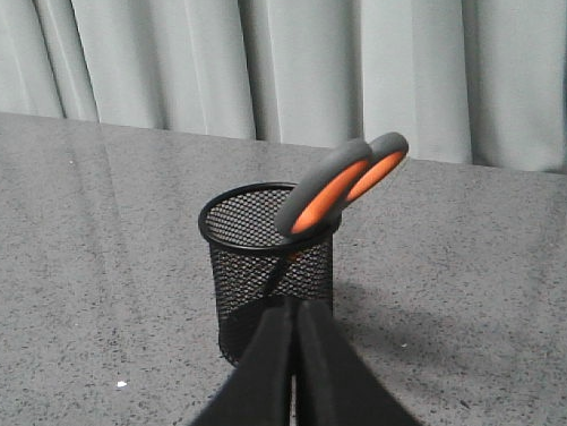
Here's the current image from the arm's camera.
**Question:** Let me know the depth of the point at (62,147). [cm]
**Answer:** 76.9 cm

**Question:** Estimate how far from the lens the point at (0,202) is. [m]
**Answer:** 0.625 m

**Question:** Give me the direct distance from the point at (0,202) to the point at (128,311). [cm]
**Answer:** 28.9 cm

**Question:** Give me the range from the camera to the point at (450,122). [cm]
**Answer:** 64.0 cm

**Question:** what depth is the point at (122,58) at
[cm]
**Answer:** 78.8 cm

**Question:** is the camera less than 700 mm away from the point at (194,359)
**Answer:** yes

